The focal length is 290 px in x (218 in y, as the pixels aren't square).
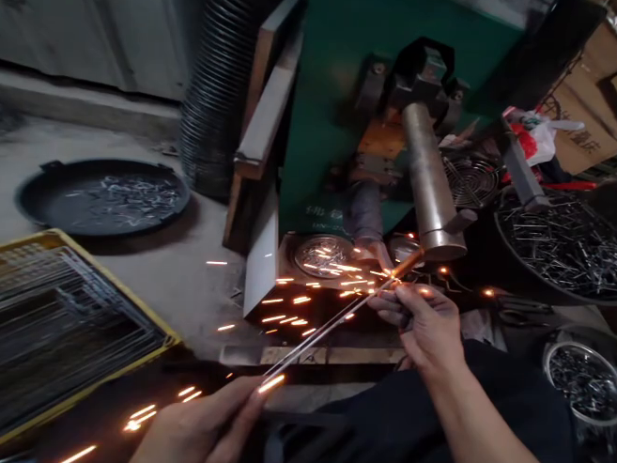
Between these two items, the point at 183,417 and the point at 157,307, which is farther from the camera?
the point at 157,307

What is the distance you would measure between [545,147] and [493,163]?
0.600ft

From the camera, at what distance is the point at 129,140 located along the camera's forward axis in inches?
54.69

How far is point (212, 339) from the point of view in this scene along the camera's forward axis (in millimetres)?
961

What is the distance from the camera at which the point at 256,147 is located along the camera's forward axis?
0.342 meters

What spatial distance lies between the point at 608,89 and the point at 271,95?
997mm

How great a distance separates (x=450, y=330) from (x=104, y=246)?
1.221 meters

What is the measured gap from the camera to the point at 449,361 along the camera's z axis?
0.905ft

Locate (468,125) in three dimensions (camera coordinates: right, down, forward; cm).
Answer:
(29.2, -26.0, 47.7)

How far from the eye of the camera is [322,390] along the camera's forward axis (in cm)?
86.7

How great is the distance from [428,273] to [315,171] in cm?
53.5

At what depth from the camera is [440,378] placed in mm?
280

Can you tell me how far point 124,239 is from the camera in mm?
1220

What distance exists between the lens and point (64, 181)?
1.203 m

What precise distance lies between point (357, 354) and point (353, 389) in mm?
122

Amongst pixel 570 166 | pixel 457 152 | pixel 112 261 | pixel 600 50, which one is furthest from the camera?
pixel 112 261

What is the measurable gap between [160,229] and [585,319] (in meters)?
1.396

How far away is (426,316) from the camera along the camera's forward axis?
0.972 ft

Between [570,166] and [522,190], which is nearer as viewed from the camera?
[522,190]

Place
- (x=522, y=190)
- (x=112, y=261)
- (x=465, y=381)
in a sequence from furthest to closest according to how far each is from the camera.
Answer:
(x=112, y=261), (x=522, y=190), (x=465, y=381)

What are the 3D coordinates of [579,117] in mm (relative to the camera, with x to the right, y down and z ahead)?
(857, -489, 730)

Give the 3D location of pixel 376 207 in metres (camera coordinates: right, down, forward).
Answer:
(0.127, -0.059, 0.522)

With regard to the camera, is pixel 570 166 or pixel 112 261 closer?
pixel 570 166
